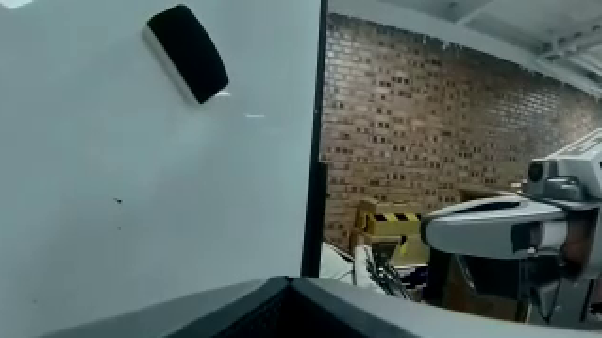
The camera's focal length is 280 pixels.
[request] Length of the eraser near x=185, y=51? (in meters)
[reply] About 0.113 m
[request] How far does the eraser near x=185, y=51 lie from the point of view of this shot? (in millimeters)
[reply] About 305 mm
